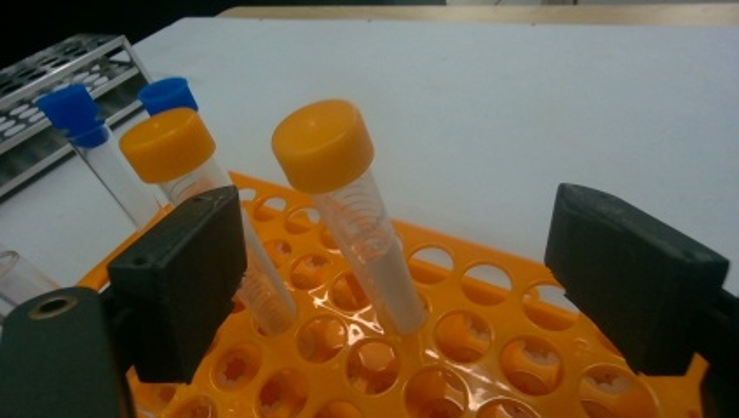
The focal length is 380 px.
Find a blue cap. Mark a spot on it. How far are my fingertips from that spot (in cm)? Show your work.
Where the fingertips would meet: at (398, 230), depth: about 11.2 cm
Blue cap: at (164, 94), depth: about 12.4 cm
Forward = object depth - fingertip depth = 12.4 - 11.2 = 1.2 cm
Right of the fingertips: about -7.6 cm
Down from the fingertips: about -4.4 cm
Total distance = sqrt(forward^2 + right^2 + down^2) = sqrt(1.2^2 + (-7.6)^2 + (-4.4)^2) = 8.9 cm
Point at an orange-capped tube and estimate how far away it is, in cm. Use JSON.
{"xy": [321, 143], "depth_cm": 7.9}
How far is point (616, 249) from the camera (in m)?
0.07
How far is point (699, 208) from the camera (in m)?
0.20
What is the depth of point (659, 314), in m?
0.06
